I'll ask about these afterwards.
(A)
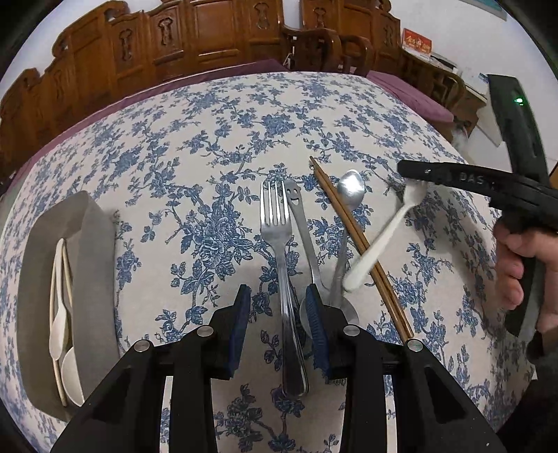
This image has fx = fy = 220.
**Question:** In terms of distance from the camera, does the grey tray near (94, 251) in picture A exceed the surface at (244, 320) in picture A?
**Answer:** Yes

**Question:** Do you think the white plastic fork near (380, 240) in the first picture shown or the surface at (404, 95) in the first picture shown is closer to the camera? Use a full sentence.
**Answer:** Depth-wise, of the white plastic fork near (380, 240) in the first picture shown and the surface at (404, 95) in the first picture shown, the nearer is the white plastic fork near (380, 240) in the first picture shown.

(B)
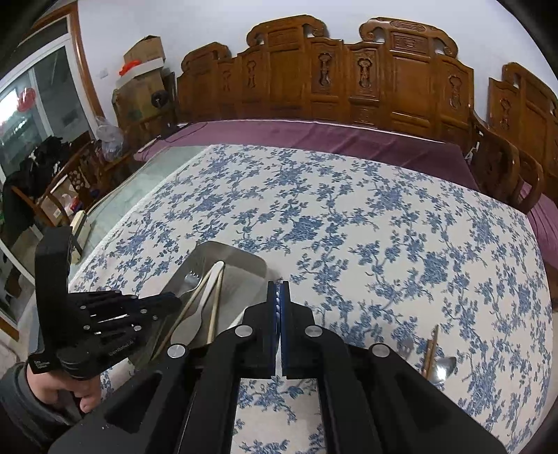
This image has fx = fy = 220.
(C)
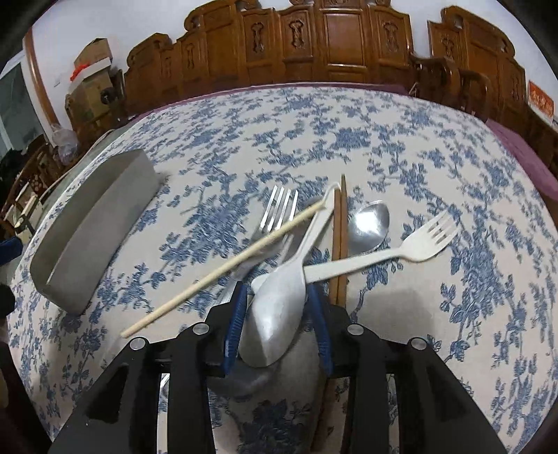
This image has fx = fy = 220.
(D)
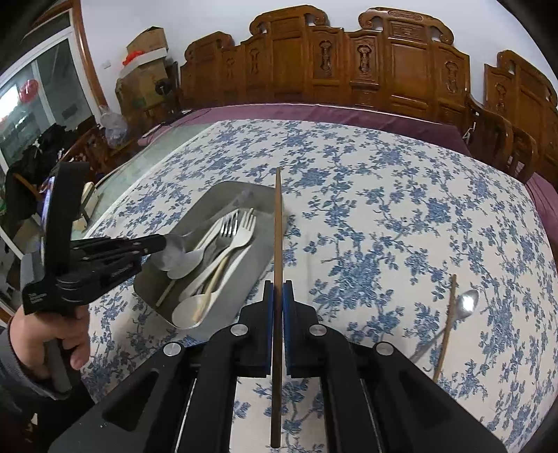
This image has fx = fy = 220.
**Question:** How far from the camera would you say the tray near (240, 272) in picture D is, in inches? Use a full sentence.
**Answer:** The depth at the tray near (240, 272) in picture D is 8.5 inches.

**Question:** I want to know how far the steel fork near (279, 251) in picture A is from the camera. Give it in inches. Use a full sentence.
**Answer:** Judging by eye, the steel fork near (279, 251) in picture A is 6.9 inches from the camera.

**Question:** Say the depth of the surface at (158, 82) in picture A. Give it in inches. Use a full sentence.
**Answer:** The range from the camera to the surface at (158, 82) in picture A is 28.9 inches.

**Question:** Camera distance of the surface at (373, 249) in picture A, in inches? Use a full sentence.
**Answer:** The z-distance from the camera to the surface at (373, 249) in picture A is 6.5 inches.

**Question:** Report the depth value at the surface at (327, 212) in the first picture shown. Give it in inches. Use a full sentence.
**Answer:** The image puts the surface at (327, 212) in the first picture shown at a depth of 7.8 inches.

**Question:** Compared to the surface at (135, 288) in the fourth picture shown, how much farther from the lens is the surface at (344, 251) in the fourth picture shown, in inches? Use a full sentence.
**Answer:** Along the optical axis, the surface at (344, 251) in the fourth picture shown is offset behind the surface at (135, 288) in the fourth picture shown by 2.2 inches.

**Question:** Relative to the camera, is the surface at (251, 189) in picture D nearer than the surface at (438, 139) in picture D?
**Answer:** Yes

